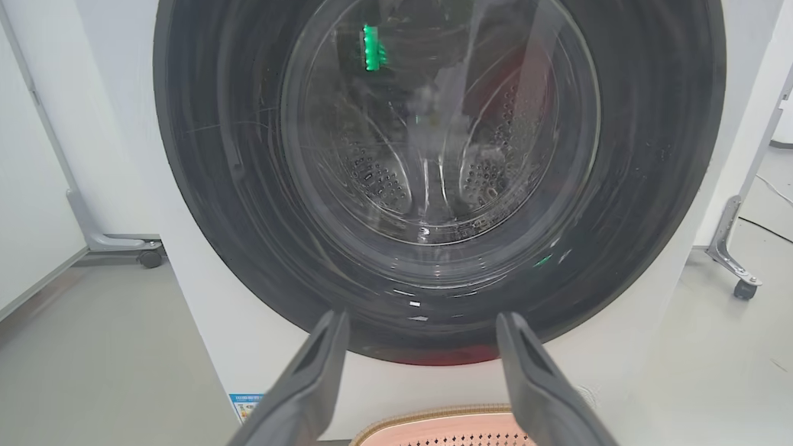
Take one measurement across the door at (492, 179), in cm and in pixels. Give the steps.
Physical size: about 44.8 cm
Edge pixels: (176, 179), (701, 179)
Size in the image = 701 - 176 = 525 px
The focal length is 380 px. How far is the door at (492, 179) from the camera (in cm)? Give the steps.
Distance from the camera = focal length * physical size / size in the image = 380 * 44.8 / 525 = 32.4 cm
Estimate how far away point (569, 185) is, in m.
0.38
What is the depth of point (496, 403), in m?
0.53
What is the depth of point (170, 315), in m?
0.83
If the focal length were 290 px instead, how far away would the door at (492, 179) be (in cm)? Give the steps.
Distance from the camera = focal length * physical size / size in the image = 290 * 44.8 / 525 = 24.7 cm
